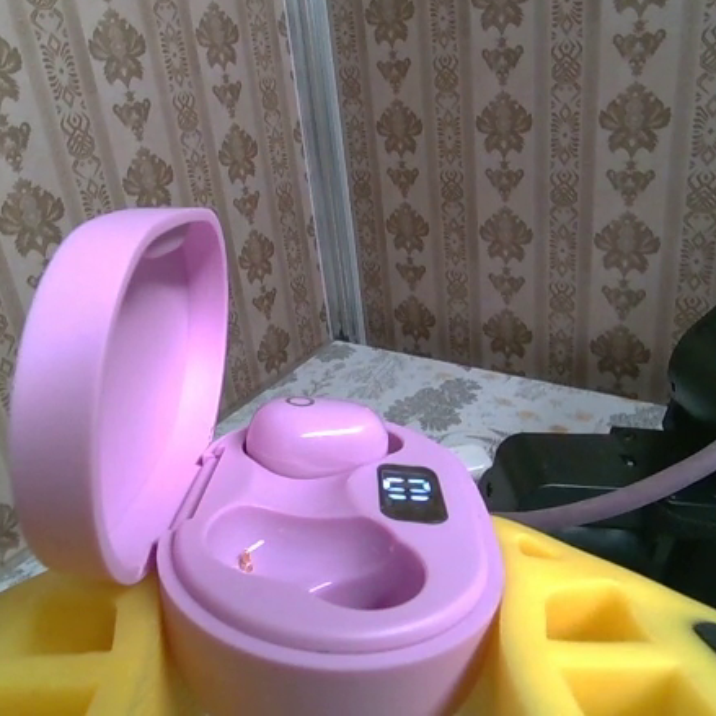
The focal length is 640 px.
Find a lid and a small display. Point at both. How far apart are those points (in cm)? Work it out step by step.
Lid: pixel (119, 426), depth ~ 8.7 cm
Small display: pixel (410, 488), depth ~ 8.8 cm
Gap in the image plane ~ 4.1 cm
Depth gap = 8.8 - 8.7 = 0.1 cm
Straight-line distance = sqrt(gap in the image plane**2 + depth gap**2) = sqrt(4.1**2 + 0.1**2) = 4.1 cm
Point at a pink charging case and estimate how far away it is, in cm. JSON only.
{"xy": [318, 540], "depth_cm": 8.1}
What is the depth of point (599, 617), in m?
0.076
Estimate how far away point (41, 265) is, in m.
0.613
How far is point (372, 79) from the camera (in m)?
0.816
